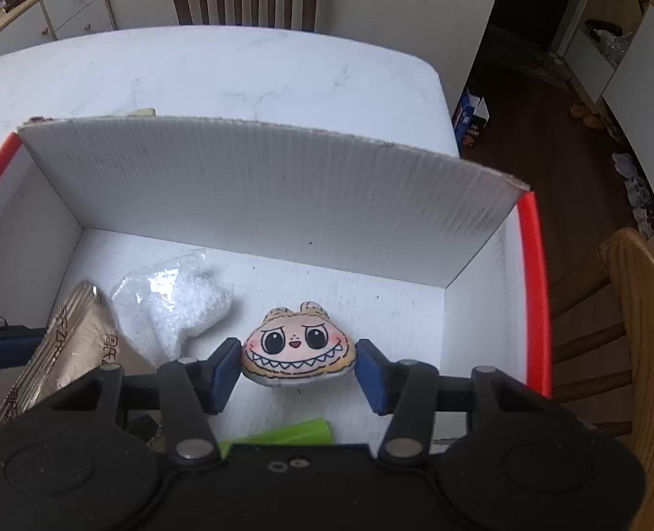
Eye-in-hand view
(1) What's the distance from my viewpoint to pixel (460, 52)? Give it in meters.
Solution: around 0.783 m
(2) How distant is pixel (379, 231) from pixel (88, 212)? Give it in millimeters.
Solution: around 190 mm
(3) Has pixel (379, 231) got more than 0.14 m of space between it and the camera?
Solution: yes
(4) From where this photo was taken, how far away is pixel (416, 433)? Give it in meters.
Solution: around 0.064 m
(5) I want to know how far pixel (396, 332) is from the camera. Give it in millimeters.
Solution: around 205 mm
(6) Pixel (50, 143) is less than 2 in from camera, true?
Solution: no
